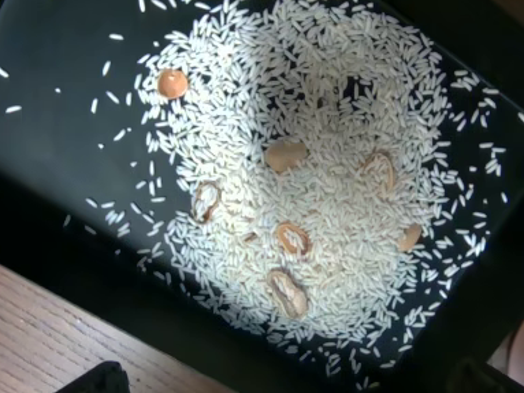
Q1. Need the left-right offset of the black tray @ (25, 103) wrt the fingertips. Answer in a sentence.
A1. The off-center distance of the black tray @ (25, 103) from the gripper centerline is 11.6 cm to the left.

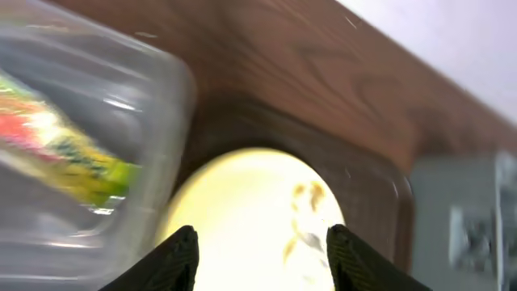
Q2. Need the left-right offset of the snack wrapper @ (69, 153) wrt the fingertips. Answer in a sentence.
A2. The off-center distance of the snack wrapper @ (69, 153) from the gripper centerline is 13.0 cm to the left.

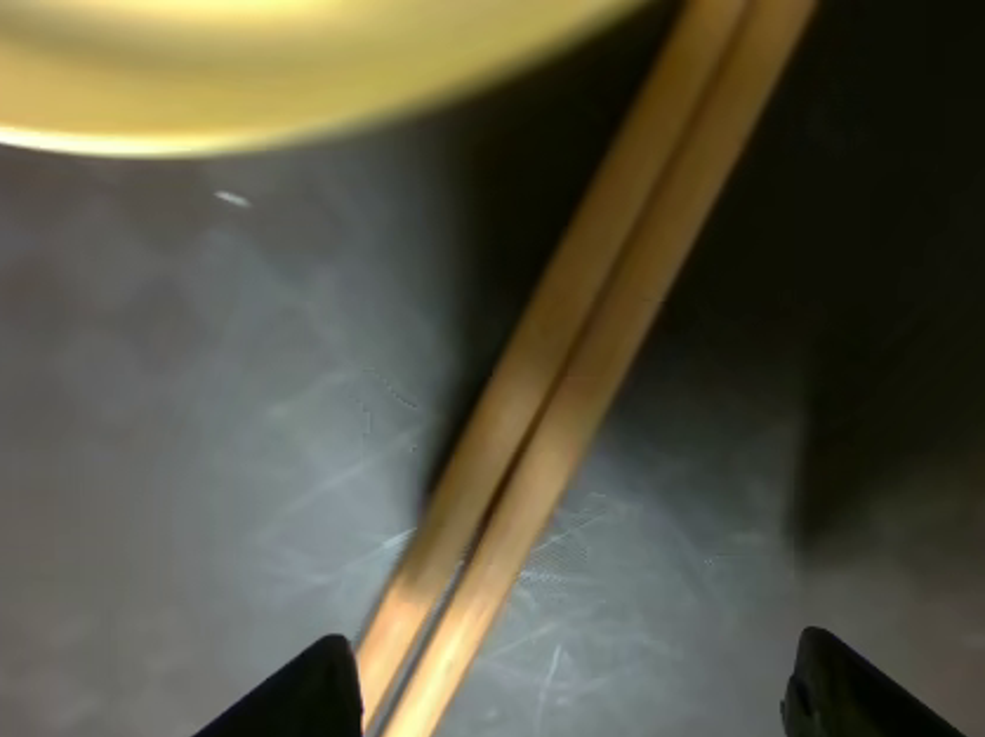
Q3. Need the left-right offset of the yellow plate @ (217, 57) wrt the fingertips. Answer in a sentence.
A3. The off-center distance of the yellow plate @ (217, 57) from the gripper centerline is 4.1 cm to the left.

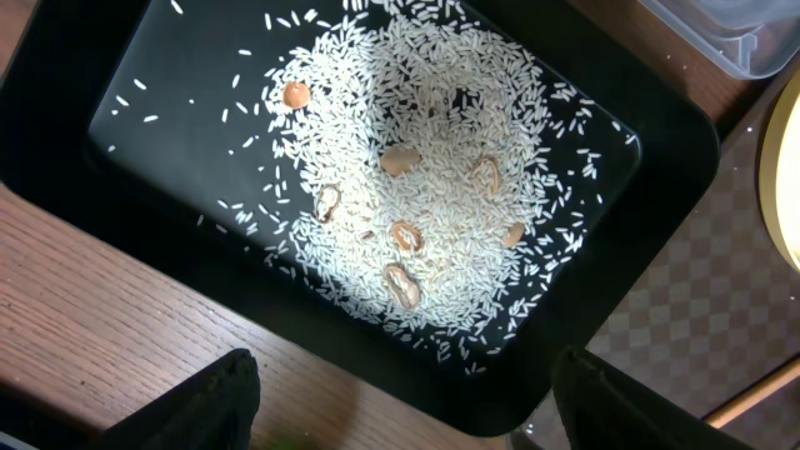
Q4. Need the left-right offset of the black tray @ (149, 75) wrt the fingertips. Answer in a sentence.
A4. The off-center distance of the black tray @ (149, 75) from the gripper centerline is 12.1 cm to the left.

